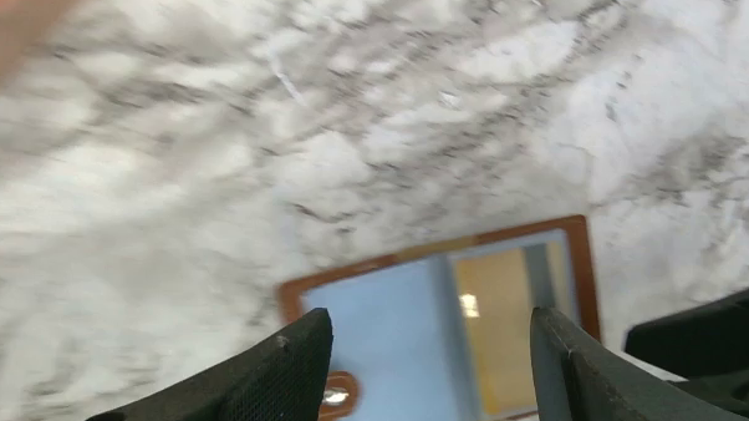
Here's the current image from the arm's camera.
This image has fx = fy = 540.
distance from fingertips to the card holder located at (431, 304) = 11.7 centimetres
